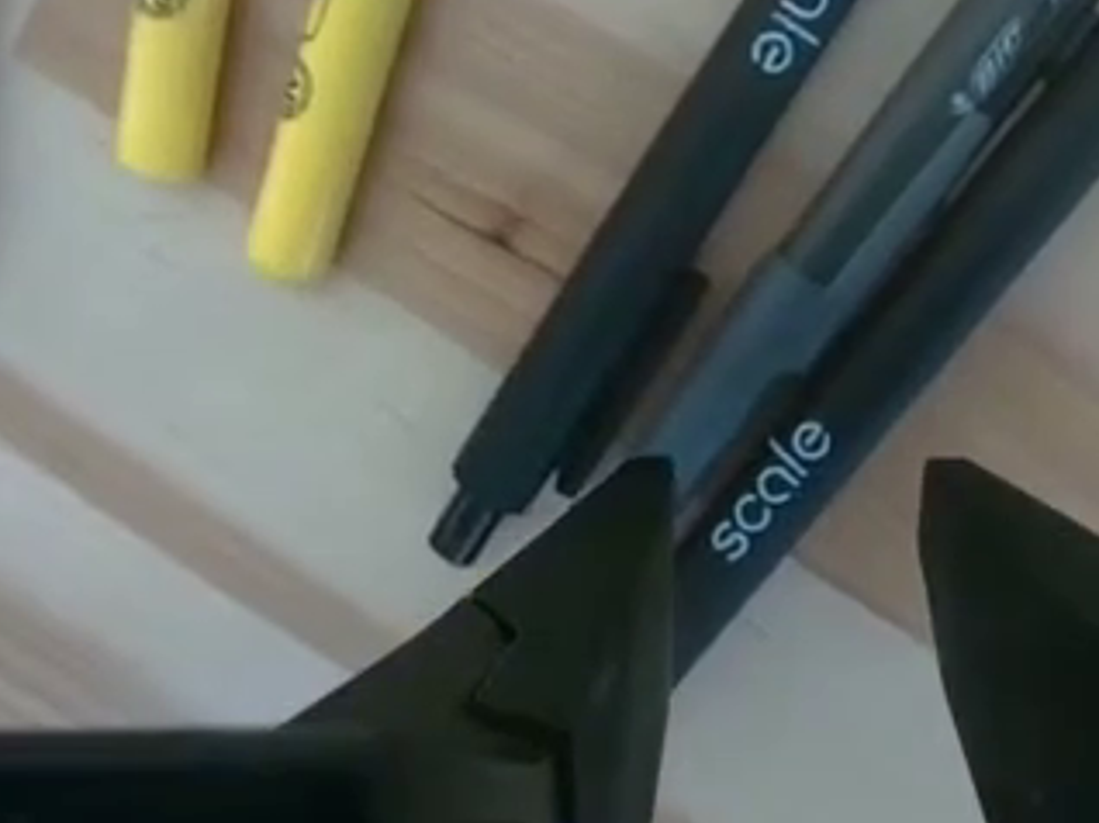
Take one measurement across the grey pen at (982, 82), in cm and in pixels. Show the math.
True size ≈ 1.0 cm
Endpoints: (932, 45), (1015, 107)
Size in the image = √((1015 − 932)² + (107 − 45)²) = 104 px
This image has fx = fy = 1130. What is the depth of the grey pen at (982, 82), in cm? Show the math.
Distance = focal length × true size / size in the image = 1130 × 1.0 / 104 = 10.9 cm
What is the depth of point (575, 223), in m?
0.124
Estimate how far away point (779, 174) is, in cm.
12.1
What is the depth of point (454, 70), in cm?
12.2
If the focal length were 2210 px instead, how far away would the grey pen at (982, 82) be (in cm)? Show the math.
Distance = focal length × true size / size in the image = 2210 × 1.0 / 104 = 21.2 cm
